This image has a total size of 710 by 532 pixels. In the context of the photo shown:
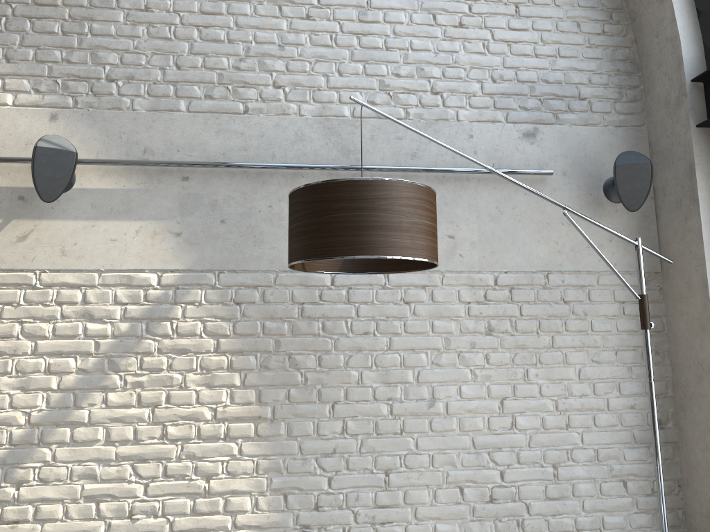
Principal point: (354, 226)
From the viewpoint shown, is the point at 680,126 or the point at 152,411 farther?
the point at 680,126

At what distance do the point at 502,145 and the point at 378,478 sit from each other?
1759 millimetres

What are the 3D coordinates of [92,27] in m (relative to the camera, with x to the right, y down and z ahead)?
(-1.31, -0.99, 3.05)

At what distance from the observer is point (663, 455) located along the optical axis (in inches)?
119

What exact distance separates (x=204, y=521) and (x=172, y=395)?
0.57 meters

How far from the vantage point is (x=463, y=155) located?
252 cm

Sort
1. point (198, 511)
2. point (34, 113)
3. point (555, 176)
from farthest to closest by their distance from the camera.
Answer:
1. point (555, 176)
2. point (34, 113)
3. point (198, 511)

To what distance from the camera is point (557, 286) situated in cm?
312

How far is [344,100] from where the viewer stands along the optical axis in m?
3.15

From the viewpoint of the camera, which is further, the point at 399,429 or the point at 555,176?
the point at 555,176

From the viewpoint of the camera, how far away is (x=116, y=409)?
2762 millimetres

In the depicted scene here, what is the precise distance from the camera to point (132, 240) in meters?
2.90

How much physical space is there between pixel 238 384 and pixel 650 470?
2047 millimetres

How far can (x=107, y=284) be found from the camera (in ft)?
9.36

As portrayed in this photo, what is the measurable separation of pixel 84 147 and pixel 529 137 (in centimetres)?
224

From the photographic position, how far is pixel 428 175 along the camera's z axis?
10.3 feet

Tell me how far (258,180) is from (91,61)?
3.33 ft

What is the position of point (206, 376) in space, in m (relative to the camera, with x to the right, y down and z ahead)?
(-0.68, 0.70, 2.83)

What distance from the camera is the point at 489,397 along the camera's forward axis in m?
2.98

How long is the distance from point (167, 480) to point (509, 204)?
2.10m

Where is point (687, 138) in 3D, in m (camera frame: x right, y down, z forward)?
(1.63, -0.43, 3.00)

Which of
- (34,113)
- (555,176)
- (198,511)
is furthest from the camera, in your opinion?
(555,176)

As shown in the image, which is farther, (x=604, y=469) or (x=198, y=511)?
(x=604, y=469)
